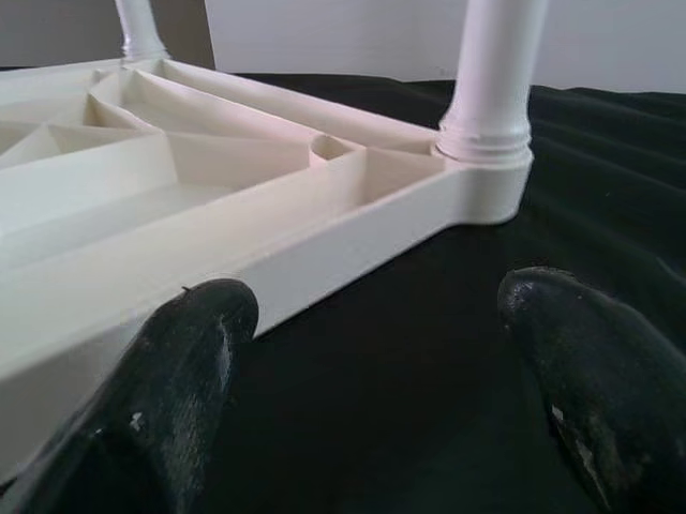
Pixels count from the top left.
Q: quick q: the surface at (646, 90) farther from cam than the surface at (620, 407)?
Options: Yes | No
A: Yes
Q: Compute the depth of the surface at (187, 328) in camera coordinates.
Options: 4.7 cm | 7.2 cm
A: 7.2 cm
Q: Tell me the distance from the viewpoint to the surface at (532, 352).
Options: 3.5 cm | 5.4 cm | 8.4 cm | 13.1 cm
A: 8.4 cm
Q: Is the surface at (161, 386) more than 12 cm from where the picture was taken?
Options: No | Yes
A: No
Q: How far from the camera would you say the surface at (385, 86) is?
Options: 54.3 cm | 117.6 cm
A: 54.3 cm
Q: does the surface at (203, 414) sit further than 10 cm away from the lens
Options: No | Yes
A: No
